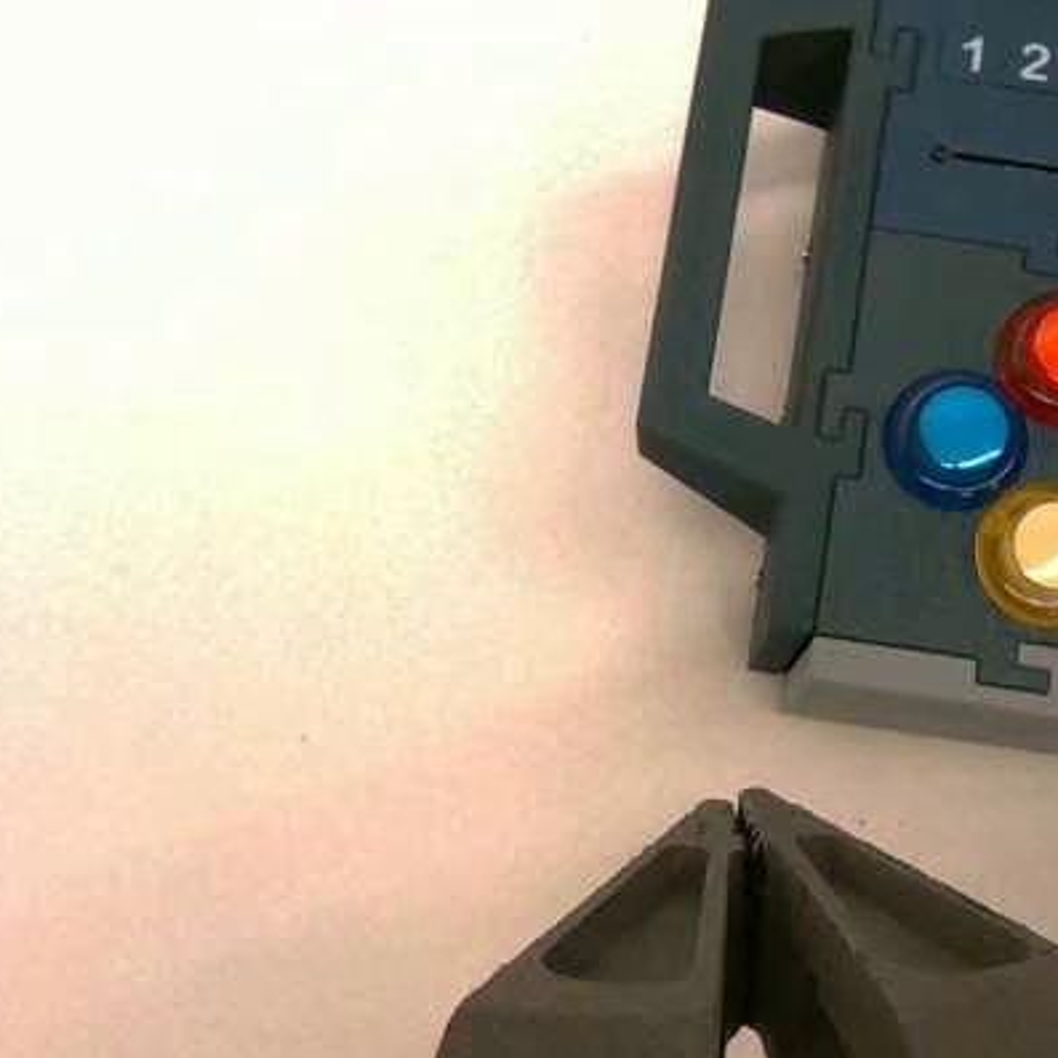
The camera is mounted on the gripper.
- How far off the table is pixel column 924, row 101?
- Its height is 3 inches.
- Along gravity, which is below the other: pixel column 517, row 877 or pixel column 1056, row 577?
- Pixel column 517, row 877 is lower.
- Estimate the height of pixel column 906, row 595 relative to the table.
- Its height is 3 inches.
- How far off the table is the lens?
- The camera is at 14 inches.
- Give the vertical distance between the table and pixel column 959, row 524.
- It's 3 inches up.
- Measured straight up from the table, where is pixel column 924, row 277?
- It's 3 inches up.
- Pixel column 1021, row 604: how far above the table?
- It's 4 inches up.
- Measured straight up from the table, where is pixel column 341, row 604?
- It's 0 inches up.
